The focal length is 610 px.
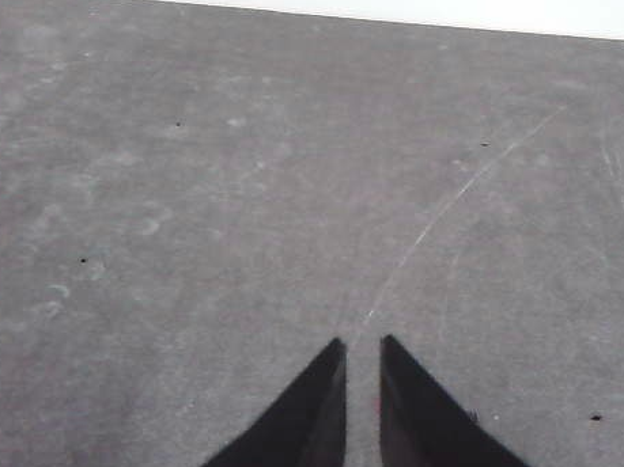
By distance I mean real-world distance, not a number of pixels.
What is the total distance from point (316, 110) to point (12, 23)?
0.31 m

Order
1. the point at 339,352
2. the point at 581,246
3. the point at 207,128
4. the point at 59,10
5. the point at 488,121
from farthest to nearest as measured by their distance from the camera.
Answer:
the point at 59,10 → the point at 488,121 → the point at 207,128 → the point at 581,246 → the point at 339,352

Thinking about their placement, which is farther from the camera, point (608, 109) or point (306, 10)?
point (306, 10)

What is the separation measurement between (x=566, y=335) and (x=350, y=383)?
0.11m

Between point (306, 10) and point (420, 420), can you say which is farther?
point (306, 10)

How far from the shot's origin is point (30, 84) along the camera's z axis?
0.48 meters

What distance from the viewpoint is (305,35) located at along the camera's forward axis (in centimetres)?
62.2

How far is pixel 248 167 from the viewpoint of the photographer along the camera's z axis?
0.41 meters

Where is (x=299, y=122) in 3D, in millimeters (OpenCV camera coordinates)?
(-9, -84, 465)

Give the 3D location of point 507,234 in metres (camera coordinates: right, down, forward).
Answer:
(0.118, 0.001, 0.363)

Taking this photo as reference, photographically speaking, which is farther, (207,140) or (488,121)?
(488,121)

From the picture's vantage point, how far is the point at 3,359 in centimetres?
26.9

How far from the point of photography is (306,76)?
0.54m

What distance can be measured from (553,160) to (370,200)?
0.16 m

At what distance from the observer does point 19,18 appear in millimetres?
599

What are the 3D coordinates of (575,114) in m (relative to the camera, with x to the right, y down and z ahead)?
(0.227, -0.103, 0.511)

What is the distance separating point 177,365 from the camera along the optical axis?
0.888 feet

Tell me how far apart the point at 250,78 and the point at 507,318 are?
0.32 metres

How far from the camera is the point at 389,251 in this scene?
34.3cm

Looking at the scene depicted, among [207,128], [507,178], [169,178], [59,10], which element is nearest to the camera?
[169,178]

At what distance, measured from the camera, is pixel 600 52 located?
654 mm

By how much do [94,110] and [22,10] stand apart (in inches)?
9.52

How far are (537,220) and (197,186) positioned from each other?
214 mm
